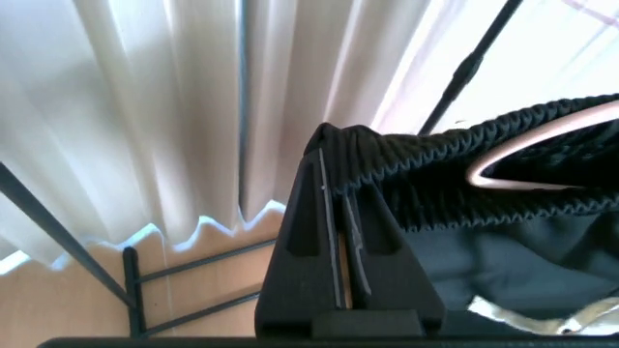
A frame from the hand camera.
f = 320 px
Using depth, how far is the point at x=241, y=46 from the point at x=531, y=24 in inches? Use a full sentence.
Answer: Taking depth into account, the point at x=241, y=46 and the point at x=531, y=24 are 30.6 inches apart.
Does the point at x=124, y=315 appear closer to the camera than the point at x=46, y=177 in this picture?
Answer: no
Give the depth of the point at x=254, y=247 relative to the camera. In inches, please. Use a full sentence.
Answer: The point at x=254, y=247 has a depth from the camera of 45.5 inches.
